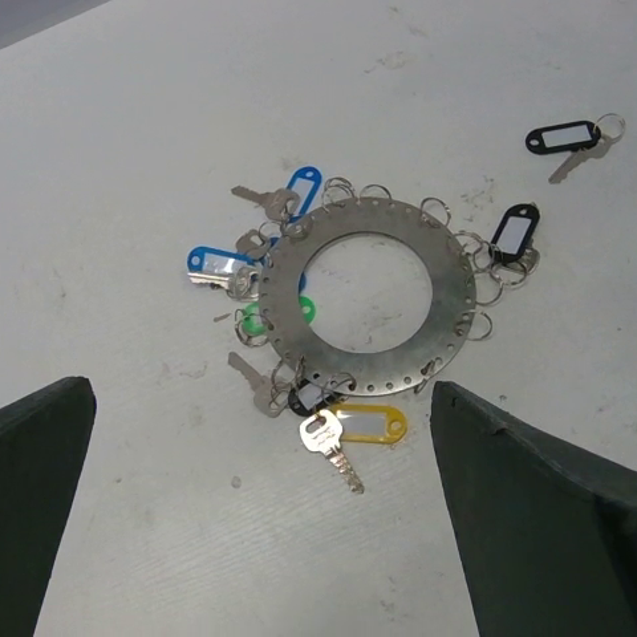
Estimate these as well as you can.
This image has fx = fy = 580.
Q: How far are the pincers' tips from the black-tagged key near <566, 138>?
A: 34.8 cm
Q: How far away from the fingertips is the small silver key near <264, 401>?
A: 21.6 cm
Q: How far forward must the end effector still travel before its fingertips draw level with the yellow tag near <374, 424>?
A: 9.2 cm
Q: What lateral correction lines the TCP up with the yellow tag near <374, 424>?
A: right 6.1 cm
